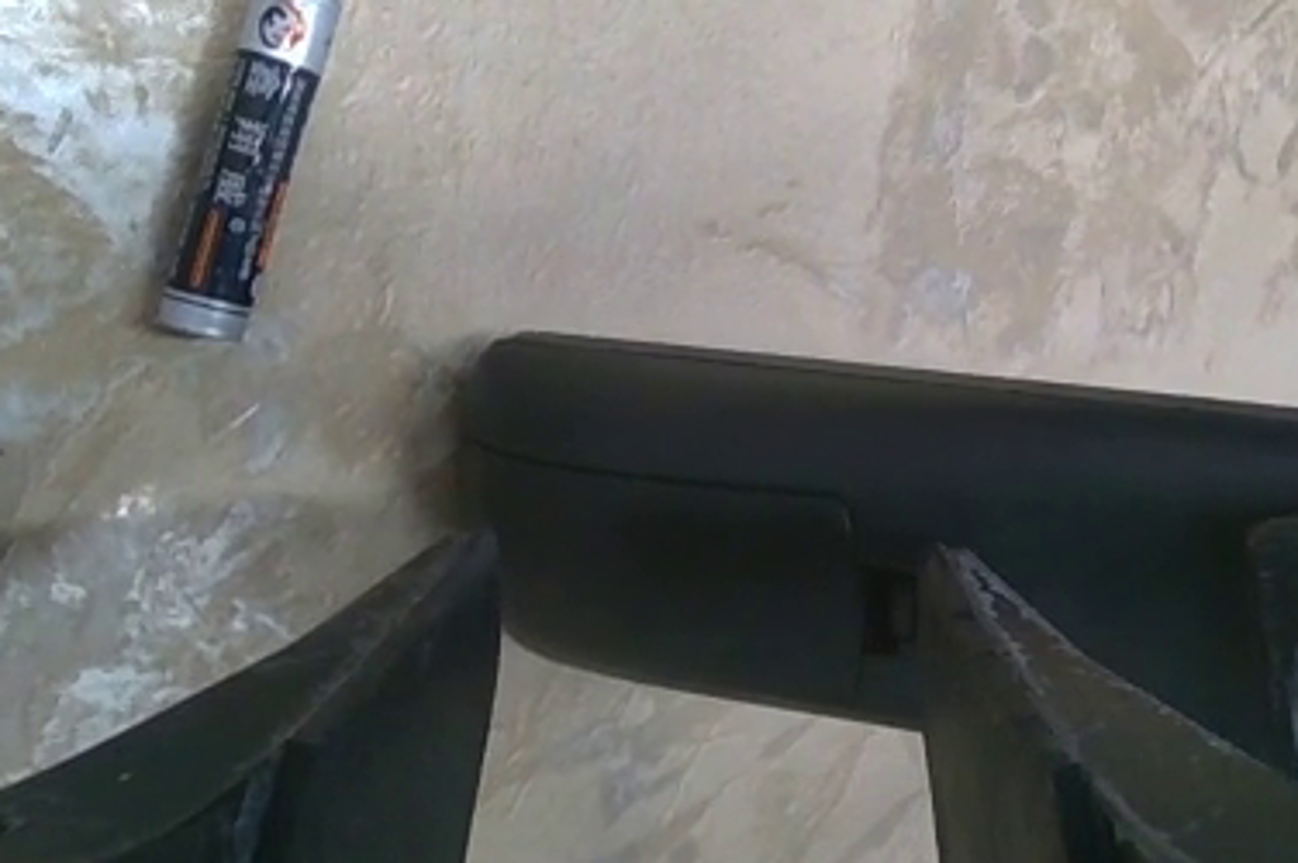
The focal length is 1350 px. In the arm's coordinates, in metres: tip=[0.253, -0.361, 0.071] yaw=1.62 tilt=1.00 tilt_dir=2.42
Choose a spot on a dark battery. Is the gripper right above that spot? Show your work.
Dark battery: at (291, 15)
Going straight down, the gripper lands at: (515, 520)
Gap right in the image ≈ -0.019 m
Gap up in the image ≈ 0.061 m
Image right, in the arm's axes = (cos(yaw), sin(yaw)) = (cos(1.62), sin(1.62)) = (-0.049, 0.999)
Image up, in the arm's axes = (-sin(yaw), cos(yaw)) = (-0.999, -0.049)
Move = gap right * image right + gap up * image up = -0.019 * (-0.049, 0.999) + 0.061 * (-0.999, -0.049) = (-0.060, -0.022) m
Goal = tip + move = (0.253, -0.361) + (-0.060, -0.022) = (0.193, -0.383) m
Length of the move = sqrt((-0.060)^2 + (-0.022)^2) = 0.064 m
Lined up (within 0.02 m)? 0.064 >= 0.02, so no
